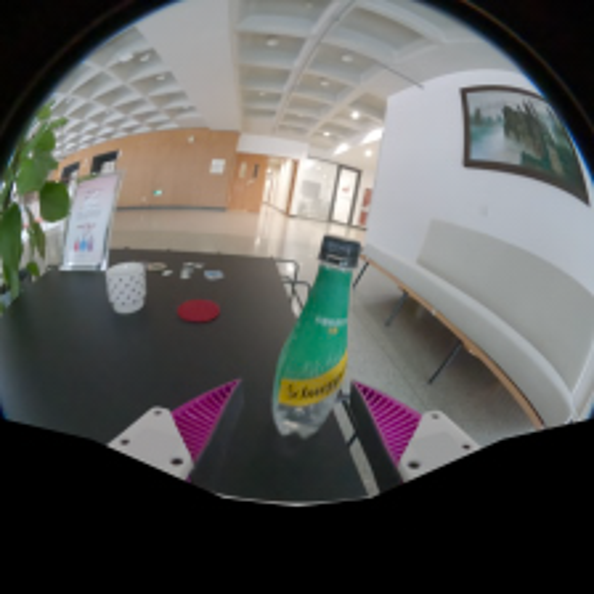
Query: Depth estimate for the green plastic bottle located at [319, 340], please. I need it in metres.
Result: 0.183
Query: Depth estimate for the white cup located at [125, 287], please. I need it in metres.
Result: 0.350
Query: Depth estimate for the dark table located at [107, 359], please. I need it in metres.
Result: 0.252
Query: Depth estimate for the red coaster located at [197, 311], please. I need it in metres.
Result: 0.443
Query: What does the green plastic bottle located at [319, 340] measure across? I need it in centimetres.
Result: 4.7
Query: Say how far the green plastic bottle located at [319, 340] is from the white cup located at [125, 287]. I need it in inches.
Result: 15.1
